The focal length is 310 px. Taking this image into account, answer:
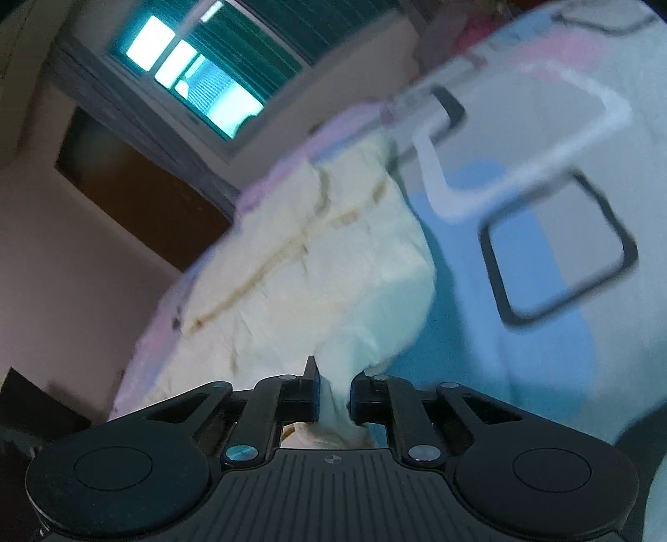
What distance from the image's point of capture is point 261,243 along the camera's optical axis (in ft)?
1.57

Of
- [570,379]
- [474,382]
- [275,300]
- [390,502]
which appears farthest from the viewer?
[275,300]

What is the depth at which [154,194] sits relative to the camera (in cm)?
209.6

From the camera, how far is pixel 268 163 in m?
2.02

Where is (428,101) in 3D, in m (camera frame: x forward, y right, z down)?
(0.460, 0.161, -0.327)

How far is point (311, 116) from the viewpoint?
1.79m

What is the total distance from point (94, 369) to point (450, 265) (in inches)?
97.45

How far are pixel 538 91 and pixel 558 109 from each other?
2.59 inches

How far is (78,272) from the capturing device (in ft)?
6.11

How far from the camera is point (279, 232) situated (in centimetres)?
44.8

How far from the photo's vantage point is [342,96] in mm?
1692

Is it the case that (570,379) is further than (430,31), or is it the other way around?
(430,31)

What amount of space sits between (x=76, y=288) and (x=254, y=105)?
76.44 inches

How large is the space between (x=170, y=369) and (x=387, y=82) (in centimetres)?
190.0

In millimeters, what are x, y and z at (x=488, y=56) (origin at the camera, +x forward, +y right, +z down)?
(414, 287, -439)

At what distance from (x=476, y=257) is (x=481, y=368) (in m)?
0.09

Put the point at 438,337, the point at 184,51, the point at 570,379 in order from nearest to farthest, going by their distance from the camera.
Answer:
the point at 570,379
the point at 438,337
the point at 184,51

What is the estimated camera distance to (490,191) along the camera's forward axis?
238mm

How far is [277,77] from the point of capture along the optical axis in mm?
1667

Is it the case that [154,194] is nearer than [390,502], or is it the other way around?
[390,502]

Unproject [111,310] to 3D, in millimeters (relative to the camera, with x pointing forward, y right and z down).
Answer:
(2026, -1824, 185)

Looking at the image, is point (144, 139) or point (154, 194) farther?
point (154, 194)

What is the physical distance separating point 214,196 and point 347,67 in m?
1.28
